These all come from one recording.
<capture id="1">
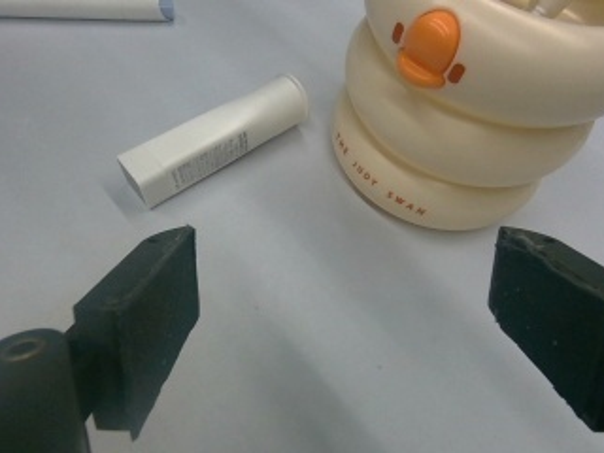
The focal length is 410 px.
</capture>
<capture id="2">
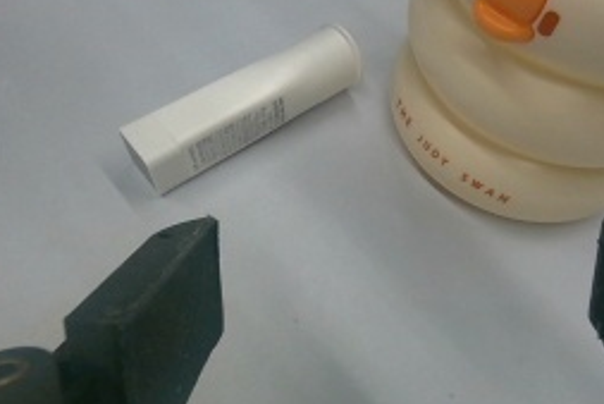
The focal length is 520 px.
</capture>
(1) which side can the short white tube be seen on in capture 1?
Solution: Left.
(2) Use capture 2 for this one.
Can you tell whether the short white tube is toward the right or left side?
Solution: Left.
